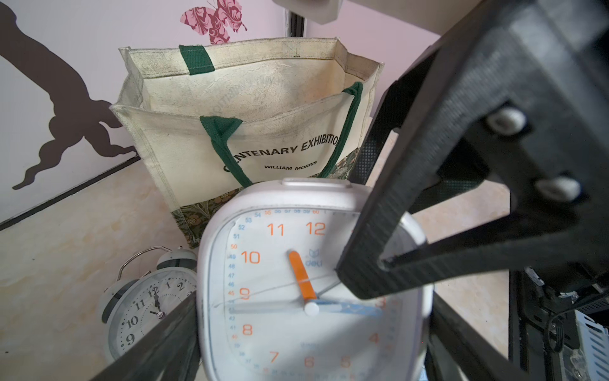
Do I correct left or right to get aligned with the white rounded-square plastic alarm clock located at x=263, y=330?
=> Left.
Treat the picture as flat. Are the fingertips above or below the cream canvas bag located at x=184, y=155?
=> Below.
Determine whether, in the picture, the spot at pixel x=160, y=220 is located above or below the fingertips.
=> Above.
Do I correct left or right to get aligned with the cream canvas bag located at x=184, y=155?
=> Left.
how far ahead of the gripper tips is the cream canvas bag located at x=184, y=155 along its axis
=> About 6.4 in.
